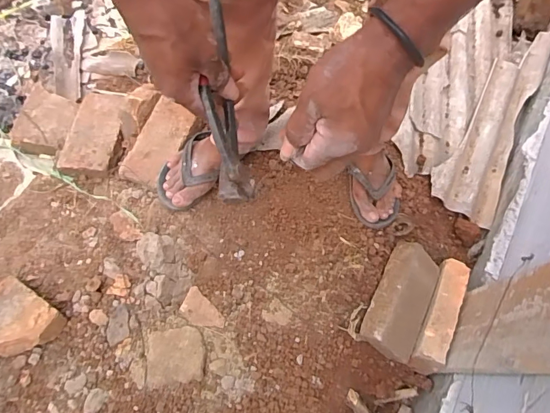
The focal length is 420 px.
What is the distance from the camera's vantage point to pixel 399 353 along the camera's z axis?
74.9cm

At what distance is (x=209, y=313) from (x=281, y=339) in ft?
0.434

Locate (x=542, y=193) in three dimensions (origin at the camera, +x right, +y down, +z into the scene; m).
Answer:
(0.495, -0.024, 0.783)

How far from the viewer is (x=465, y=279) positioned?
0.829m

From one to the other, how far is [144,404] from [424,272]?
1.801ft

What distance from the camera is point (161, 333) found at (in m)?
0.687

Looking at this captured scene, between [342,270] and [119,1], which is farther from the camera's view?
[342,270]

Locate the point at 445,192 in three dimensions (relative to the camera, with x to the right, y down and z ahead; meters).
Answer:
(0.380, -0.032, 0.943)

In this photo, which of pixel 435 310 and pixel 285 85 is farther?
pixel 285 85

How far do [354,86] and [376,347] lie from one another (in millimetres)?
575

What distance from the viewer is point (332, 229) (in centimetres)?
84.0

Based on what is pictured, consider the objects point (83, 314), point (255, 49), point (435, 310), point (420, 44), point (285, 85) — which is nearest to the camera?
point (420, 44)

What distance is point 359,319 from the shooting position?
777 mm

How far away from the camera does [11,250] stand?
771mm

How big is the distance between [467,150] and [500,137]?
93mm

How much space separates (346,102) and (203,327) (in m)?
0.526

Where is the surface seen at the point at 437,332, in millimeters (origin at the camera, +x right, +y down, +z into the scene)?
(293, 228, 762)

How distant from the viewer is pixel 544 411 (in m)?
0.500

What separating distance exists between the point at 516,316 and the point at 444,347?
0.555 feet

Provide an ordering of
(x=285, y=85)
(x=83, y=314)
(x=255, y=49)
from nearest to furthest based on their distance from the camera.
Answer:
1. (x=255, y=49)
2. (x=83, y=314)
3. (x=285, y=85)

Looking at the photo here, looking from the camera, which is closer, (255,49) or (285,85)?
(255,49)

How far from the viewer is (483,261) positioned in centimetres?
87.6

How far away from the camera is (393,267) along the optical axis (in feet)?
2.651
